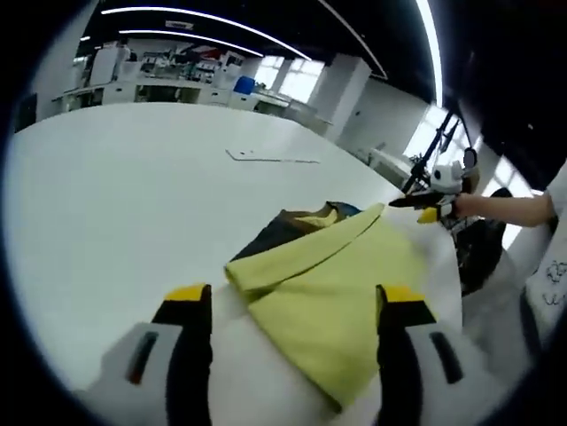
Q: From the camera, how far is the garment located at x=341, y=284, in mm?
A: 203 millimetres
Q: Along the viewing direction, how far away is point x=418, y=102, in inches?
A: 140.8 inches
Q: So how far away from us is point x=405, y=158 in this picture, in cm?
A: 416.3 centimetres
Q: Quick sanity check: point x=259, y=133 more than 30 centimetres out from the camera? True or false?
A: True
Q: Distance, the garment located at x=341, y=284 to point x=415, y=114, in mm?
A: 5441 millimetres
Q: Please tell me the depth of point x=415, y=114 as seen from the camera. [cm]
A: 371.4 centimetres
